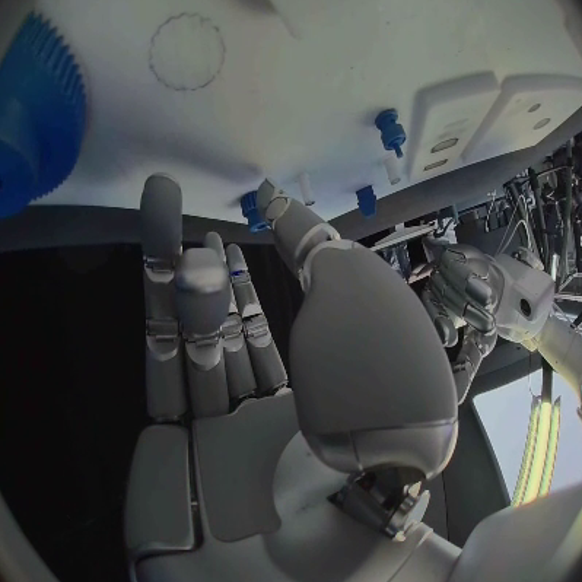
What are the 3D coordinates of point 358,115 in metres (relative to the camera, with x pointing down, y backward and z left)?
(-0.073, -0.083, -0.035)

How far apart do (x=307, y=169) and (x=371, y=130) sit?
0.160 ft

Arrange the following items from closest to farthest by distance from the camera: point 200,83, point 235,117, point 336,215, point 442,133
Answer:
point 200,83
point 235,117
point 442,133
point 336,215

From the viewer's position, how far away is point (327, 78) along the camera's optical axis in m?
0.06

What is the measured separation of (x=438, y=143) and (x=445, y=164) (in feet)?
0.20

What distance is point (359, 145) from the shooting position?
0.11 metres

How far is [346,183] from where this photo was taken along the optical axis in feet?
0.55

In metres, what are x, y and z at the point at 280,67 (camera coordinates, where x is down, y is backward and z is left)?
(-0.061, -0.051, 0.004)

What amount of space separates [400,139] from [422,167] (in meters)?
0.08

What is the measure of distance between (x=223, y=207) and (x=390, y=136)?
4.74 inches

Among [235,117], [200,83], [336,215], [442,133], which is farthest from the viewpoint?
[336,215]

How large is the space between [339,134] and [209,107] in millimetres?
72

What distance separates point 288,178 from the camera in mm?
131

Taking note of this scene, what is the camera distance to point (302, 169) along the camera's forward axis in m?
0.12

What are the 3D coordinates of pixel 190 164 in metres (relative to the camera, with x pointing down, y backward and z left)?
(-0.050, -0.082, 0.050)

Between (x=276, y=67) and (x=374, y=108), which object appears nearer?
(x=276, y=67)

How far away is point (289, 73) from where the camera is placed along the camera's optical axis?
0.176ft

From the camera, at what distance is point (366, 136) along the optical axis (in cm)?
10.2

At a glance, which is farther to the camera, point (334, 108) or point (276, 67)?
point (334, 108)

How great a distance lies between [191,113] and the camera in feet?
0.18

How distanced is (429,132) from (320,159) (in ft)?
0.25

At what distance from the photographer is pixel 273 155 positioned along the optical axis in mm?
101

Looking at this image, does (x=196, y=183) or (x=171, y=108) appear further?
(x=196, y=183)
